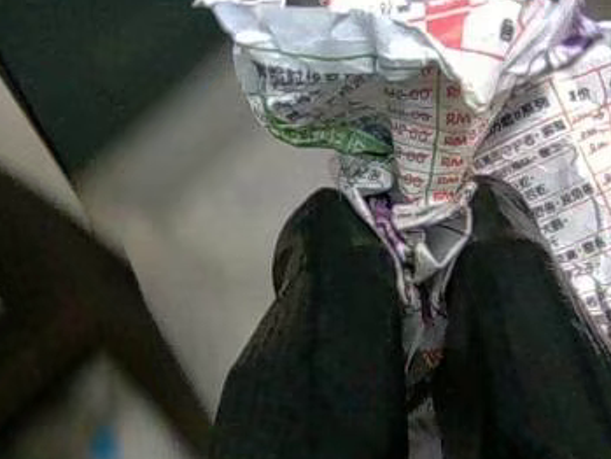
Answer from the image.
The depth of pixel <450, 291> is 7.5 cm.
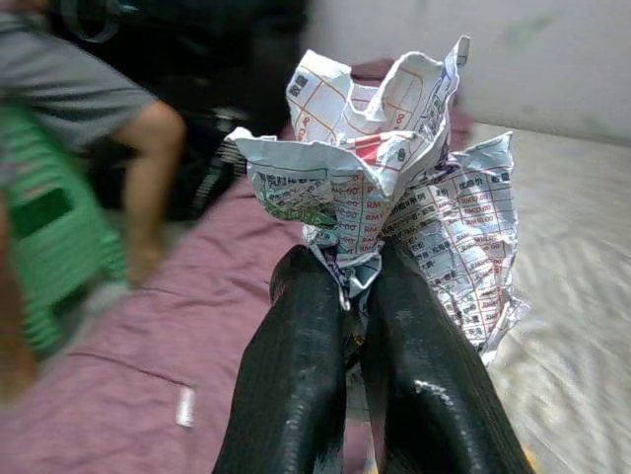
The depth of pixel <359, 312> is 7.6 cm.
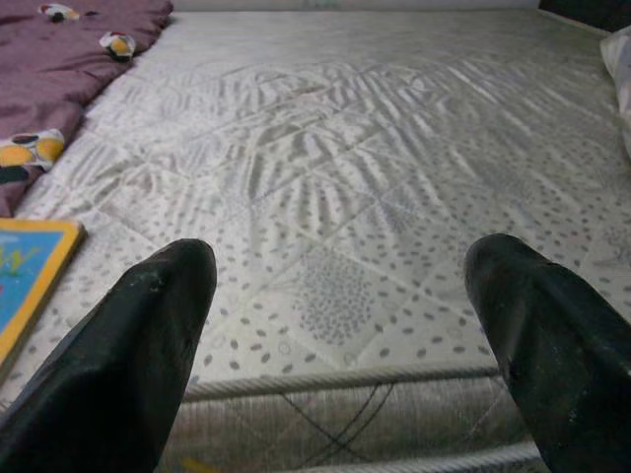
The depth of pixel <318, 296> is 32.6 cm.
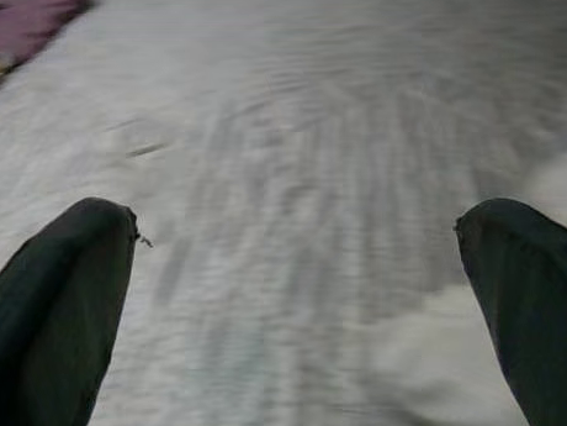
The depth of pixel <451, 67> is 86.6 cm.
